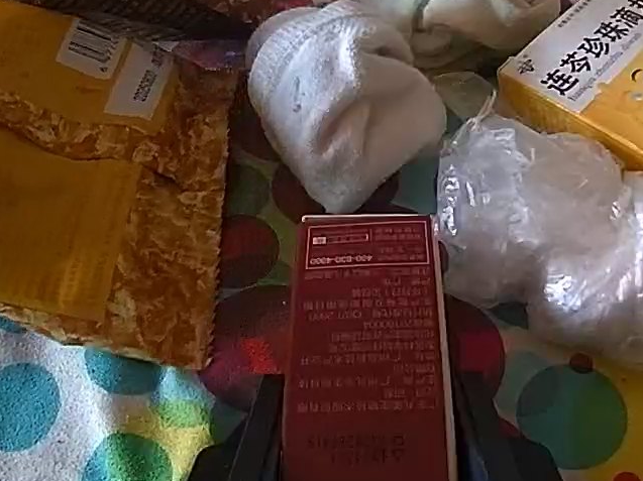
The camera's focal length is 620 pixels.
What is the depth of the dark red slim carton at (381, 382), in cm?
10.5
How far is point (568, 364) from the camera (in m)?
0.132
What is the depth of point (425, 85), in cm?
14.5
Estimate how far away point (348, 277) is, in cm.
11.6
